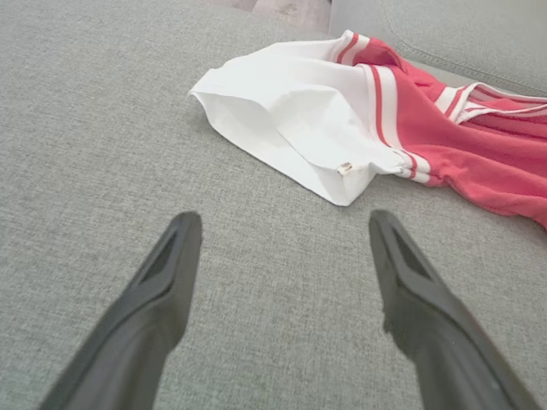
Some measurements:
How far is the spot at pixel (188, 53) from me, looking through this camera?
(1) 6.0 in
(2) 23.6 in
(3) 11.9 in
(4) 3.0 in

3

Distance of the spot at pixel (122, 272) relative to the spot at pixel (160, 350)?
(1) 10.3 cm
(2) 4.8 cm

1

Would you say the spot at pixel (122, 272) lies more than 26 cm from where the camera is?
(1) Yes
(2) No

2

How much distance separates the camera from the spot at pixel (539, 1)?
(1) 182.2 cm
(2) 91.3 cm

2

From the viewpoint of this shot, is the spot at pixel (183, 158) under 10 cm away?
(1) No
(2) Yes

1

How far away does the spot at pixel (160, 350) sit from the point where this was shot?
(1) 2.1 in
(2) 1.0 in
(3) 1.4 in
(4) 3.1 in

4

